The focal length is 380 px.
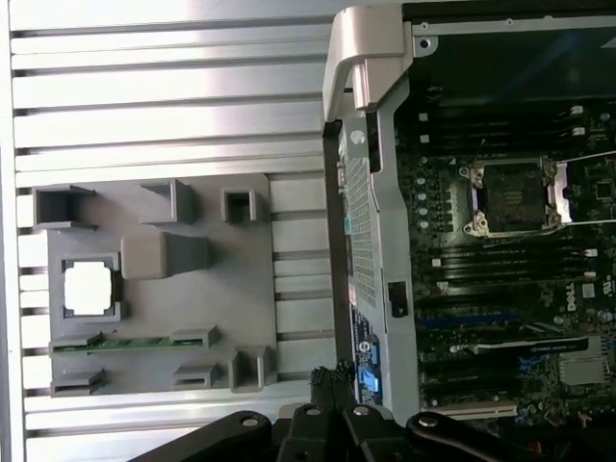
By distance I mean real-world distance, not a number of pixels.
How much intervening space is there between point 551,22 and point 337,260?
235 mm

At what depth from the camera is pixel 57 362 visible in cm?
36.5

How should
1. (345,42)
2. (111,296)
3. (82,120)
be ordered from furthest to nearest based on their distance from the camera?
(82,120)
(111,296)
(345,42)

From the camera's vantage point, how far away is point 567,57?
0.268 meters

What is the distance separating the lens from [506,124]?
366 mm

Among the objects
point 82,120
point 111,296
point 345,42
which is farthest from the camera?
point 82,120

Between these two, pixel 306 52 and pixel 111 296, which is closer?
pixel 111 296

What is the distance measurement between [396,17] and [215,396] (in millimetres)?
351

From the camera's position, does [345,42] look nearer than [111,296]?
Yes

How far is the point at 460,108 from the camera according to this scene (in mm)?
367

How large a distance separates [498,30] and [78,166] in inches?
14.94

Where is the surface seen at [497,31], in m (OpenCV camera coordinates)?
(0.110, -0.119, 0.218)

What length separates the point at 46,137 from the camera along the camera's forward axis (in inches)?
14.92

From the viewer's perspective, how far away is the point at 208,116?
0.383 m

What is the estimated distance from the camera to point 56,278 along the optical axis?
36.7 centimetres

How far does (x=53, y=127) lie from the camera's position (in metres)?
0.379

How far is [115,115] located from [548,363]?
48.8 cm

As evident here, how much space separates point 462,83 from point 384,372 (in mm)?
241

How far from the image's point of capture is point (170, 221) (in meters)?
0.337

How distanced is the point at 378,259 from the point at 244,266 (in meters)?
0.188

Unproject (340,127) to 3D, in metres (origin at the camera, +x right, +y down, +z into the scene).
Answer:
(0.030, -0.097, 0.341)

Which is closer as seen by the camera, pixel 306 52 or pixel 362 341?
pixel 362 341

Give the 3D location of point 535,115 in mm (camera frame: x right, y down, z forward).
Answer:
(222, -118, 367)
